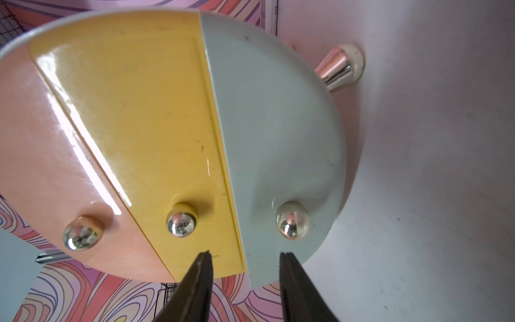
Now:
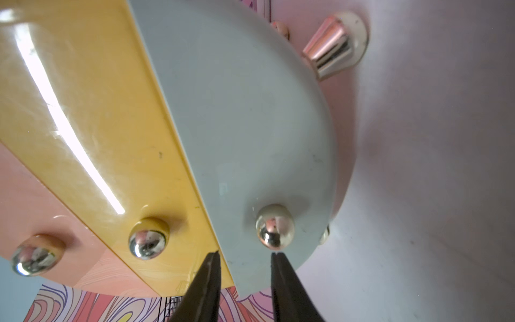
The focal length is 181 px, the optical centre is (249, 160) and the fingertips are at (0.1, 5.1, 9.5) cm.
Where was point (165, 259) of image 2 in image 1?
[190, 240]
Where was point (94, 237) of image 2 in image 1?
[130, 219]
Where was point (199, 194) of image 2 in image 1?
[229, 183]
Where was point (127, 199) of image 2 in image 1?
[167, 185]
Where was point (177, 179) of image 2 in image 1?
[211, 169]
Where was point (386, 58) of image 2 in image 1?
[379, 78]
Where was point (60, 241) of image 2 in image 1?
[100, 223]
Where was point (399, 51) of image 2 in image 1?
[389, 74]
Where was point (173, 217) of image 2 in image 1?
[202, 203]
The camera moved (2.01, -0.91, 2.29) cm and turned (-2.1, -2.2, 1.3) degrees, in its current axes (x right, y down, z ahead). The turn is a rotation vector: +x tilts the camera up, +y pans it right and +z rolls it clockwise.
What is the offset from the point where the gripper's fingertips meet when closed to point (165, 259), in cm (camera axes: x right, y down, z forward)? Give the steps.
In image 1: (190, 240)
Lens distortion: small
With the camera's turn undone = (190, 240) rotated by (2.1, 2.2, -1.3) degrees = (200, 233)
Parallax in x = 200 - 165 = 35 px
Pixels from centre = 200 - 249 = -49 px
Depth = (focal length * move right - pixels from centre * move ahead) / parallax = (181 * 2.01 - (-49) * 2.29) / 35 = (363.81 - (-112.21)) / 35 = 476.02 / 35 = 13.6 cm
Right of the camera: about -6.3 cm
Down from the camera: about 7.0 cm
Offset = (right, down, depth) - fingertips = (-6.3, 7.0, 13.6) - (0.1, 5.1, 9.5) = (-6.4, 1.9, 4.1) cm
Between the fingers? no
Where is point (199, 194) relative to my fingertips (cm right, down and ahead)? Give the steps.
In image 1: (229, 183)
Lens distortion: small
With the camera's turn undone = (229, 183) rotated by (2.1, 2.2, -1.3) degrees = (237, 177)
Parallax in x = 237 - 199 = 38 px
Pixels from centre = 237 - 249 = -12 px
Depth = (focal length * move right - pixels from centre * move ahead) / parallax = (181 * 2.01 - (-12) * 2.29) / 38 = (363.81 - (-27.48)) / 38 = 391.29 / 38 = 10.3 cm
Right of the camera = (x - centre x) * depth / focal length = (199 - 249) * 10.3 / 181 = -2.8 cm
Down from the camera = (y - centre y) * depth / focal length = (194 - 160) * 10.3 / 181 = 1.9 cm
Offset = (right, down, depth) - fingertips = (-2.8, 1.9, 10.3) - (0.1, 5.1, 9.5) = (-2.9, -3.2, 0.8) cm
Between the fingers? no
